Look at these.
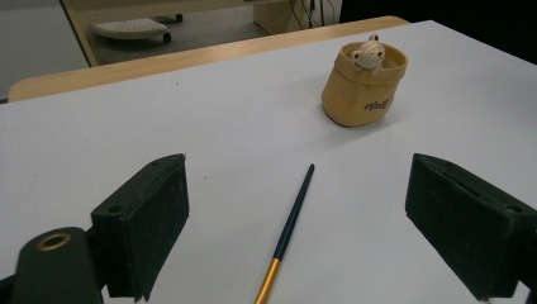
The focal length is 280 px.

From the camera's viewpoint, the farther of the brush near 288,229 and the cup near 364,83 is the cup.
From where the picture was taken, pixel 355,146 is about 313 millimetres away.
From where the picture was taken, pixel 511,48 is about 720 millimetres away.
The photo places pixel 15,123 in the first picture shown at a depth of 302 millimetres.
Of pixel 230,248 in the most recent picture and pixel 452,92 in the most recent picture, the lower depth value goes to pixel 230,248 in the most recent picture.
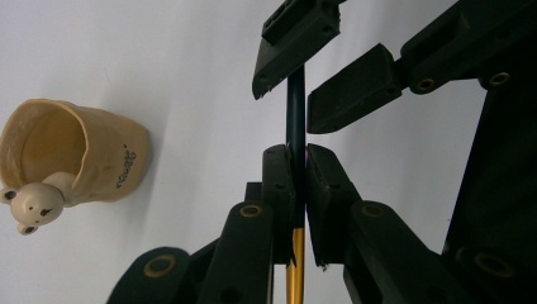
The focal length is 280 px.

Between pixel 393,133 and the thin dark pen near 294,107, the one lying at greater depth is pixel 393,133.
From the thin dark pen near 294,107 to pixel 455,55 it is 55 millimetres.
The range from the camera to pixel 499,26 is 80 millimetres.
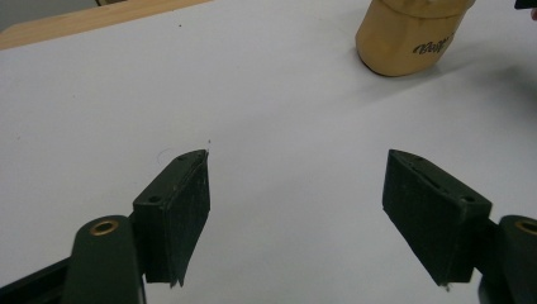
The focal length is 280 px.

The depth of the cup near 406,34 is 226 millimetres.
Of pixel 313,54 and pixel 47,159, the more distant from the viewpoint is pixel 313,54.
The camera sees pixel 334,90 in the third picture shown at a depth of 254 millimetres.
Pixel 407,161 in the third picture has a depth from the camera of 92 millimetres.
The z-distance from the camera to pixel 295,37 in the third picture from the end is 559 millimetres.
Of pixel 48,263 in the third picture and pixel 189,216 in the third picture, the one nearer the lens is pixel 189,216 in the third picture.
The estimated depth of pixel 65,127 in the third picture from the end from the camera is 303 millimetres.
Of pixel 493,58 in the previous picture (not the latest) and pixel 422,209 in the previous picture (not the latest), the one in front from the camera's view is pixel 493,58 in the previous picture (not the latest).
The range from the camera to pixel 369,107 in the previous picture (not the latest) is 105 millimetres.
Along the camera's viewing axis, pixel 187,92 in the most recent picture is 252 millimetres out.
